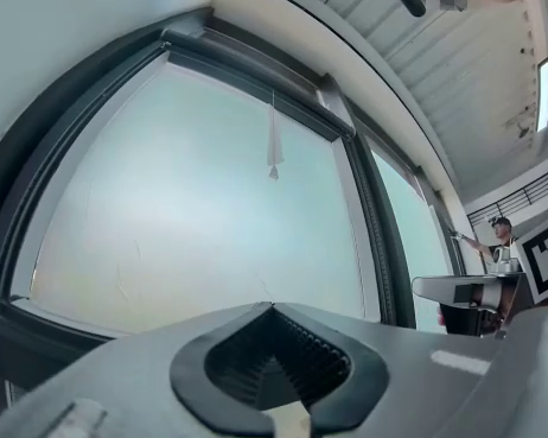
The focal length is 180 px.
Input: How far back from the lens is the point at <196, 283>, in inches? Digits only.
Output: 11.0
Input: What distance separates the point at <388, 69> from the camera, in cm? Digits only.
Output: 99.8
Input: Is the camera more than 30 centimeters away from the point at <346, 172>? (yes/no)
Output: yes
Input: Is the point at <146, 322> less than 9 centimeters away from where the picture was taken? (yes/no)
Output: no
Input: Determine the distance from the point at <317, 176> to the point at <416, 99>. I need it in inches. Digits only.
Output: 72.8
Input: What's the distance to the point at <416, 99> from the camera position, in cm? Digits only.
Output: 132.9
